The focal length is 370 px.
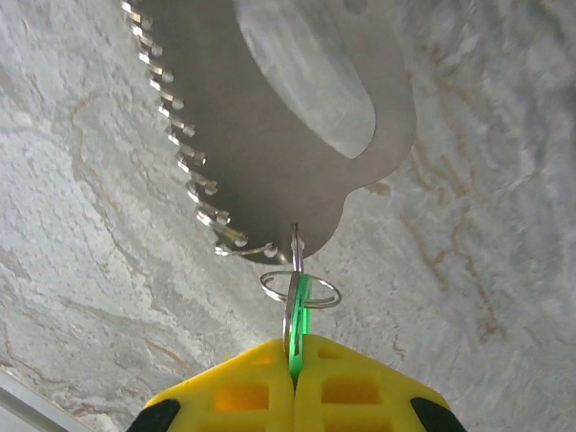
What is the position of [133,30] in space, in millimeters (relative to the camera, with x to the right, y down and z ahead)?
(-63, -75, 150)

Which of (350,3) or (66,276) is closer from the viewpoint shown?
(350,3)

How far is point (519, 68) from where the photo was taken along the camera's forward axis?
158 millimetres

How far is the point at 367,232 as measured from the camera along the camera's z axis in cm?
17.5

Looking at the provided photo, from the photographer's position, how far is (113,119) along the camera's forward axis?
6.27 inches

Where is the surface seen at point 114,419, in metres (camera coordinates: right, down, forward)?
(-0.093, 0.109, 0.198)

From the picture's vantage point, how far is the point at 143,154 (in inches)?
6.42

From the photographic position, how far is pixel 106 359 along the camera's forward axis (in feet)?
0.62

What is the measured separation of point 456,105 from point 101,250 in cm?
17.4

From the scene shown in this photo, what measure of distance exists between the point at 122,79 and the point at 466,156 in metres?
0.15

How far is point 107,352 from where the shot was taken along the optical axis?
188 mm

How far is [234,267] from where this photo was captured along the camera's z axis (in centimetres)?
17.8

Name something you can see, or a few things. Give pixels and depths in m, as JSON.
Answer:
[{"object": "oval cut-out", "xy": [270, 178], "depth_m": 0.164}]

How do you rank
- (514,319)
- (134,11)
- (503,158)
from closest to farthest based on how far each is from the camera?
1. (134,11)
2. (503,158)
3. (514,319)

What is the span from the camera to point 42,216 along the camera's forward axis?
169mm

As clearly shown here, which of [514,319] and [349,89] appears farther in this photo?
[514,319]

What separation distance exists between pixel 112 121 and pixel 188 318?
0.10 m

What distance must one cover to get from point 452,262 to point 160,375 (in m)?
0.16
